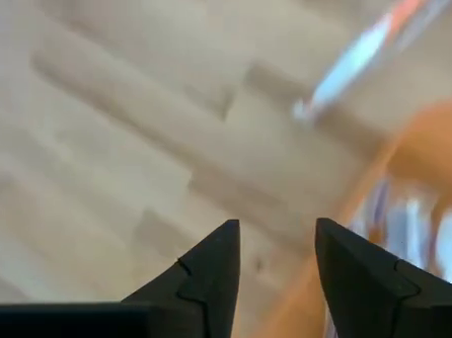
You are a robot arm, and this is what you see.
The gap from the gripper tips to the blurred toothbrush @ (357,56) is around 14 centimeters.
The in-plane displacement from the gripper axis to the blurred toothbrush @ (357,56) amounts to 5 centimeters right and 6 centimeters up.
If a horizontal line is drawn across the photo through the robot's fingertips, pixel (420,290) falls below it.
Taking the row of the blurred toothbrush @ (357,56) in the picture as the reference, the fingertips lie below it.
